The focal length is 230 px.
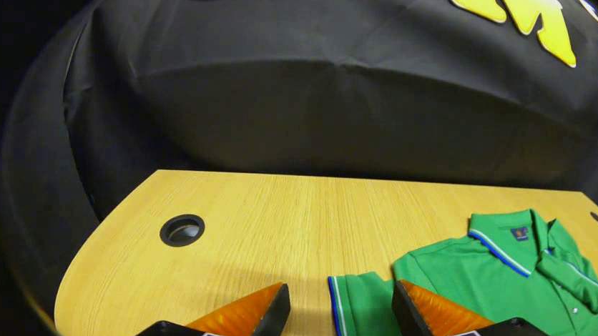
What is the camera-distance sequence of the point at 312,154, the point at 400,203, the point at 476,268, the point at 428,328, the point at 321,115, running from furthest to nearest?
1. the point at 312,154
2. the point at 321,115
3. the point at 400,203
4. the point at 476,268
5. the point at 428,328

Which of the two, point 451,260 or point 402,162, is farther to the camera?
point 402,162

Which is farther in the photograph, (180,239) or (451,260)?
(180,239)

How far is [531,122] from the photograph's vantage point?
232 millimetres

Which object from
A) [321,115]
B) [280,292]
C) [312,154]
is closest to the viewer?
[280,292]

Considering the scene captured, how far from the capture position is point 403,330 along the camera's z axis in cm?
8.9

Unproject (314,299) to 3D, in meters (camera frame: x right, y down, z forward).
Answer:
(0.007, 0.110, 0.144)

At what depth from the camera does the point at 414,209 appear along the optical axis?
25.0 centimetres

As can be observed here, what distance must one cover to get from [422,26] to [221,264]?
1.246ft

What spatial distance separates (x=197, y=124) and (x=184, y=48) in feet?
0.437

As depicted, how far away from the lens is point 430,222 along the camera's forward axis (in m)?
0.225

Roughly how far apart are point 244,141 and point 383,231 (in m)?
0.229

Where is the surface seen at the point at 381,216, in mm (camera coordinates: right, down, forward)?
(92, 62, 238)

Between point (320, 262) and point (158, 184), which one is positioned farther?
point (158, 184)

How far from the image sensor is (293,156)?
326mm

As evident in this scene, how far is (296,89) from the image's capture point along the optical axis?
0.276 metres

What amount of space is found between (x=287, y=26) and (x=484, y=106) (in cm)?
30.1

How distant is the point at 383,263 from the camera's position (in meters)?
0.176

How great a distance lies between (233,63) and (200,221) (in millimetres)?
220

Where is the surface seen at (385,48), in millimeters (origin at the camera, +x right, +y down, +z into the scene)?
(98, -175, 238)

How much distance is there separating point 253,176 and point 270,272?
7.23 inches

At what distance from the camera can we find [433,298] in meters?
0.095

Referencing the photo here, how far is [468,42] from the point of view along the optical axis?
207 millimetres
